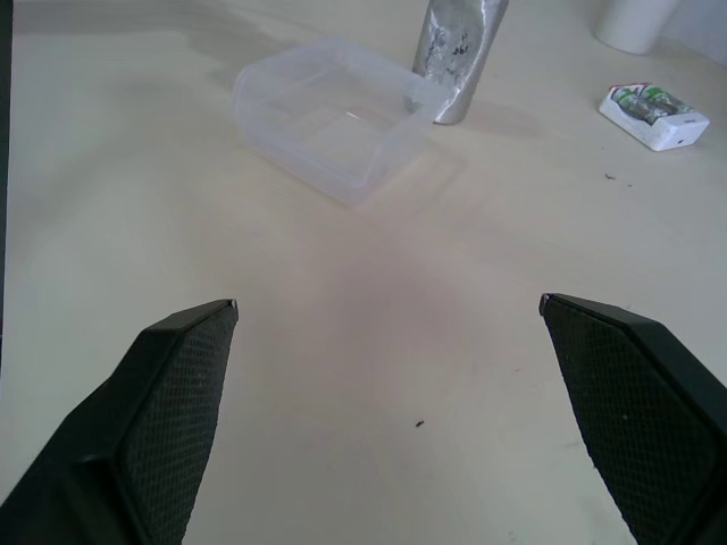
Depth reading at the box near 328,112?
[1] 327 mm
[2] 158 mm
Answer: 1
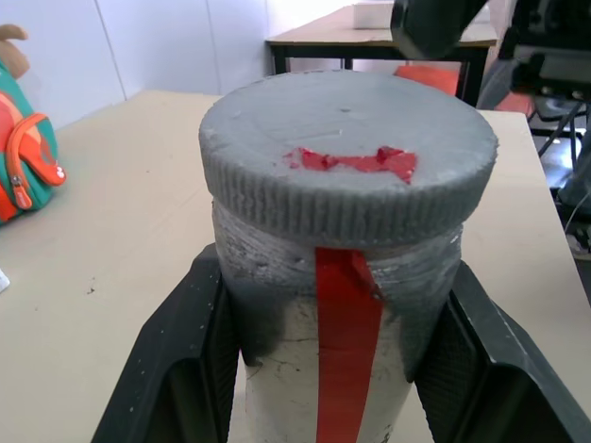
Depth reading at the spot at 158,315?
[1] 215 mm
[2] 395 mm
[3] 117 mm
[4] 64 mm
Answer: 4
